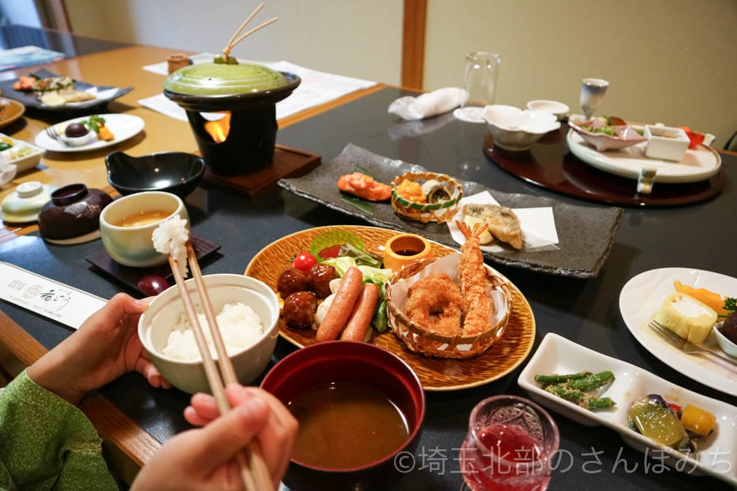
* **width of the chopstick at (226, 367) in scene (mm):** 8
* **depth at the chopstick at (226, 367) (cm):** 37.9
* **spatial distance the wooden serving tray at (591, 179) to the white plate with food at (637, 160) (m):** 0.082
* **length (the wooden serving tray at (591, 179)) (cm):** 35.8
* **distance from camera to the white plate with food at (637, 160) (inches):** 34.4
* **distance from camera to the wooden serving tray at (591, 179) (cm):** 86.3
